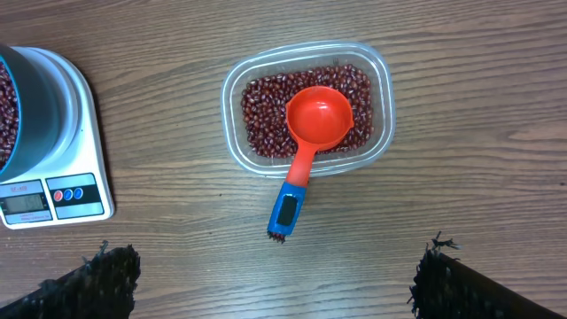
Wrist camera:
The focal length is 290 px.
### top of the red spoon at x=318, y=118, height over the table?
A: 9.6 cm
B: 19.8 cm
A

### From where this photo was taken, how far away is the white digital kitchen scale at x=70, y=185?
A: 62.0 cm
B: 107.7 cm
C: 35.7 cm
C

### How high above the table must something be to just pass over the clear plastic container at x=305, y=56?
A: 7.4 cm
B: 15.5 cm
A

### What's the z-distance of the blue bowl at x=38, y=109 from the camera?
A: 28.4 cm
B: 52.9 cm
A

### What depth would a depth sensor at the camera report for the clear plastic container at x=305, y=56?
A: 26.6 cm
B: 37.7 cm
A

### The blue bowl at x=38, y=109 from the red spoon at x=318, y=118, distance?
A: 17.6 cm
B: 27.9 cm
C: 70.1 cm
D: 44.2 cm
B

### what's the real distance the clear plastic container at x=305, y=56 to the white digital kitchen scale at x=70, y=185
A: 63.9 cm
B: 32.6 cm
B

